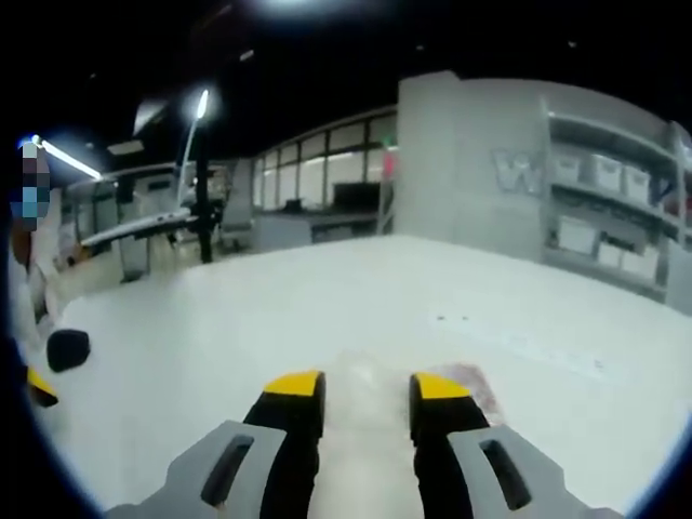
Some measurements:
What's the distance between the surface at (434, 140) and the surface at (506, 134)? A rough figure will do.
83 centimeters

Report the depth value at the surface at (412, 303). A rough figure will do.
33 centimeters

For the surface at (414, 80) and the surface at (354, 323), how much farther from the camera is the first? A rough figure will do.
179 centimeters

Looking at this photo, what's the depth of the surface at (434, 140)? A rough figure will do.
217 centimeters

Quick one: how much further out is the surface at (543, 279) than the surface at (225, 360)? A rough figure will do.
30 centimeters

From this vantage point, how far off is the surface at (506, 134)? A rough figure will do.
174 centimeters

